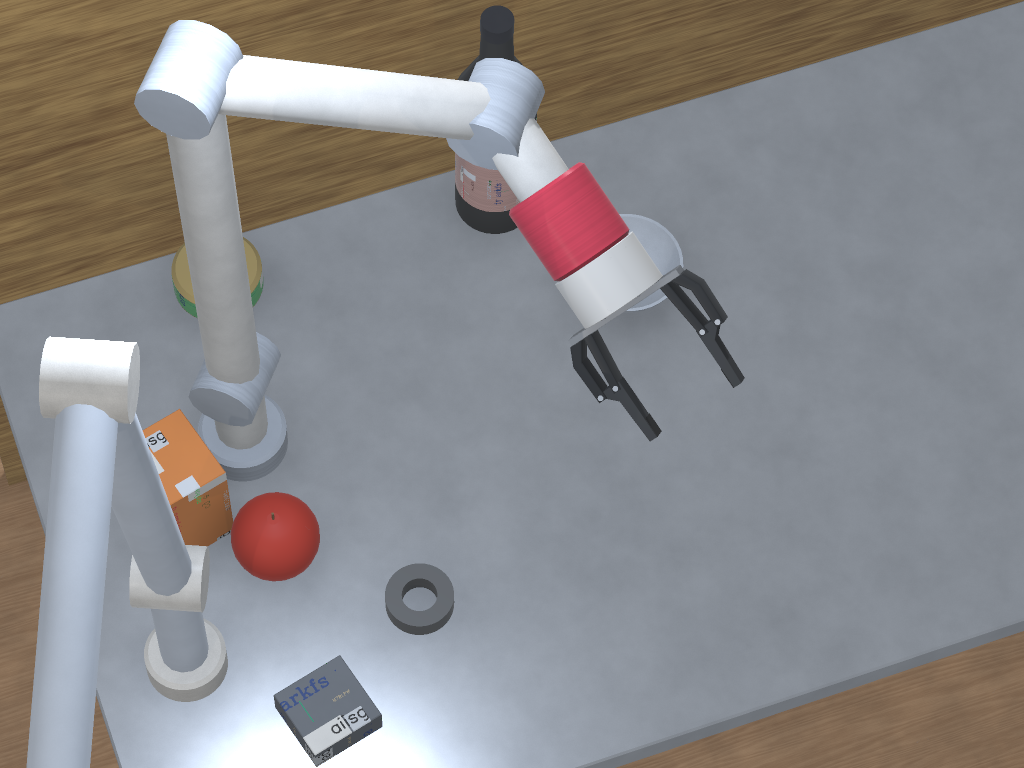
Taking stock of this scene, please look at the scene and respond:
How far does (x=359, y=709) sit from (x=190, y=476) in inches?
9.90

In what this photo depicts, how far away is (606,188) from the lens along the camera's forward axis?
2.989 meters

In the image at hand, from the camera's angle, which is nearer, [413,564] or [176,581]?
[176,581]

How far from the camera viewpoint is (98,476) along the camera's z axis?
206.8 centimetres

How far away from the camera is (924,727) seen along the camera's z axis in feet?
11.638

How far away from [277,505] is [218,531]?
7.8cm

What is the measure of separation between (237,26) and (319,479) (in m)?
0.497

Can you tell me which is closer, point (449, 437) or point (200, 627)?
point (200, 627)

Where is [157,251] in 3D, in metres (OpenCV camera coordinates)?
(-0.384, -0.144, 3.349)

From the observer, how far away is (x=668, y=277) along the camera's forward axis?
2472 millimetres

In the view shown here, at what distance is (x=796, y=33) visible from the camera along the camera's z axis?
3425 millimetres

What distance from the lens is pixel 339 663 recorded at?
8.909 feet

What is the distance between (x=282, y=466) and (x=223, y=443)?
63 mm

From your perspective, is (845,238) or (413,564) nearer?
(413,564)

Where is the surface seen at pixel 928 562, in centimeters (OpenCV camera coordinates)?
(37.8, 16.2, 280.3)

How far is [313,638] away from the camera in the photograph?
2.759m

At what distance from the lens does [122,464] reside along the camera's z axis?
7.245ft
